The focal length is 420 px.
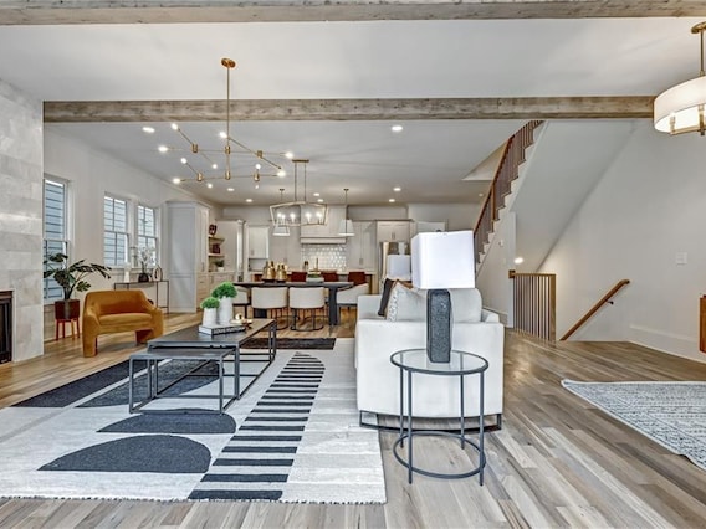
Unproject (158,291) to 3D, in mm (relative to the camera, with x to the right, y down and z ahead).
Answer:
(-3969, 545, 8433)

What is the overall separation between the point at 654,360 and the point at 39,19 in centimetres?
634

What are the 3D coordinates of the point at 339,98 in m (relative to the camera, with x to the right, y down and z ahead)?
(-0.15, -1.87, 4.69)

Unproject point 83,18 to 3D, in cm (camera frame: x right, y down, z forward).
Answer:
(-179, -164, 274)

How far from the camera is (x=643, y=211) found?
5473mm

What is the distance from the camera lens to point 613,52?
3648 mm

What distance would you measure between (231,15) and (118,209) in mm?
5902

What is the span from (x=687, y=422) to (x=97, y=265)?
7248 millimetres

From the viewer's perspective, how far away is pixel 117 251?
24.3 feet

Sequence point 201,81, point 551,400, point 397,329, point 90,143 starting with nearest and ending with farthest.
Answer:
point 397,329
point 551,400
point 201,81
point 90,143

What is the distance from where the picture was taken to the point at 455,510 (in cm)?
176

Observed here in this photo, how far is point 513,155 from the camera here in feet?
21.9

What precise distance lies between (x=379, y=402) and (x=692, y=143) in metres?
4.72

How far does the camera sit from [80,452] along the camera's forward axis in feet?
7.38

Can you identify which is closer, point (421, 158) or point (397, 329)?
point (397, 329)

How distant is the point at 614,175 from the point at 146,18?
605cm

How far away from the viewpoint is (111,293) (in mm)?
5164

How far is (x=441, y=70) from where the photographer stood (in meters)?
3.97

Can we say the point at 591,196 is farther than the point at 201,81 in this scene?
Yes

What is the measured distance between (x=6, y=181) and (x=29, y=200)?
33 centimetres

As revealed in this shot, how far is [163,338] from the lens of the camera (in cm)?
312

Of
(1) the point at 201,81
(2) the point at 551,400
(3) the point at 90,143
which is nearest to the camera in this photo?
(2) the point at 551,400

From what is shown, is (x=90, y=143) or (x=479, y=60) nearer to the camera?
(x=479, y=60)
